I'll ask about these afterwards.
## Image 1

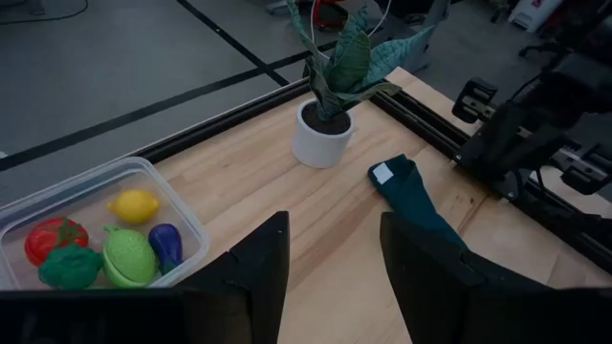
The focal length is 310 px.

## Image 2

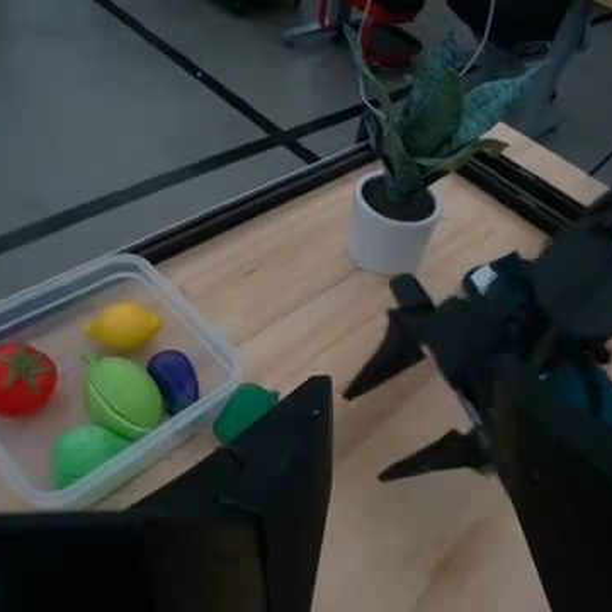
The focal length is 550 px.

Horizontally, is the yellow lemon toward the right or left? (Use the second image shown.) left
